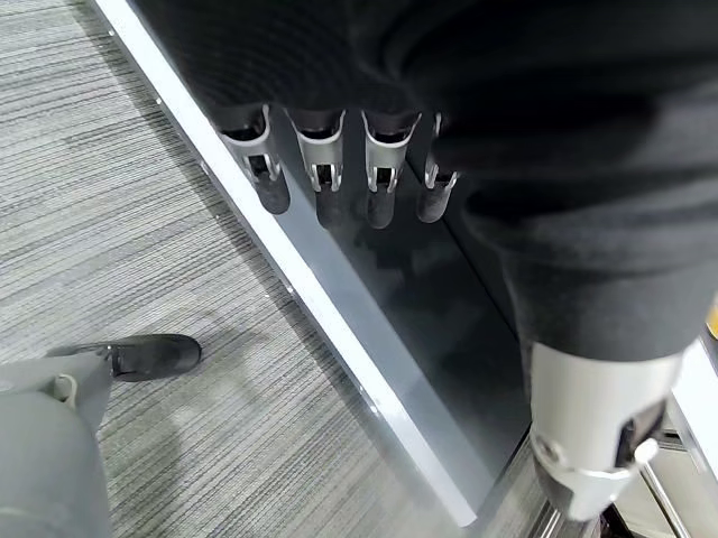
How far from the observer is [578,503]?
0.081 m

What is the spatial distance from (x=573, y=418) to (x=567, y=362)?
1.4 centimetres

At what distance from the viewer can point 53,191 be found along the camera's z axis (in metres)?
0.469

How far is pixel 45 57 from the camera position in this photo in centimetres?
48.7

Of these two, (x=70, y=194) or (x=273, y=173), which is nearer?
(x=273, y=173)

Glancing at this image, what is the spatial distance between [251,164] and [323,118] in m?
0.034

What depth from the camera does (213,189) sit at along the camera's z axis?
55.6 cm

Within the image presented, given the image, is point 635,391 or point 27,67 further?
point 27,67

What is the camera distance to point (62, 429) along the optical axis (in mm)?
163

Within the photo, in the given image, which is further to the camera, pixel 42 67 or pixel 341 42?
pixel 42 67

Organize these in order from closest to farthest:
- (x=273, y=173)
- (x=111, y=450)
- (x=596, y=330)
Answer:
(x=596, y=330) → (x=273, y=173) → (x=111, y=450)

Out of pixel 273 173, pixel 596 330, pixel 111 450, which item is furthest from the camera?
pixel 111 450

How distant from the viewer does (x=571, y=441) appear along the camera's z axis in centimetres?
7.4

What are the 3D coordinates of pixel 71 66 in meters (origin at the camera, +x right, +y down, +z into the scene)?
(-0.423, -0.320, 0.499)

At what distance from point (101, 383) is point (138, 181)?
328 mm

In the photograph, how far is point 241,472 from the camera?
1.678 ft

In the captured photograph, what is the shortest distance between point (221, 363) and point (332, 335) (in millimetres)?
187

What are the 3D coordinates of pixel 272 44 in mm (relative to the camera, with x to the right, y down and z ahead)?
(-18, -46, 66)

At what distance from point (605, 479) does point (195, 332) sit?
53.4 cm

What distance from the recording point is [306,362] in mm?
575

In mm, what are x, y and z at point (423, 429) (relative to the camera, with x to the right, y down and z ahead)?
(79, 196, 489)

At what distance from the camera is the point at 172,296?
1.671 ft

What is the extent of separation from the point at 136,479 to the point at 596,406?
1.870 ft
